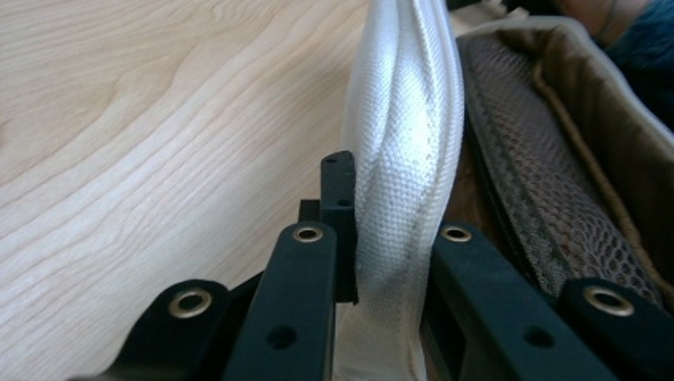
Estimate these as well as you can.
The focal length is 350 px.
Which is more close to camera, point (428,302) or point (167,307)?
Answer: point (167,307)
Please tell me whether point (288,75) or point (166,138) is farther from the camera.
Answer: point (288,75)
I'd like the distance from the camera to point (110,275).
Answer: about 12.7 cm
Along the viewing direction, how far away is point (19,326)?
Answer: about 11.0 cm
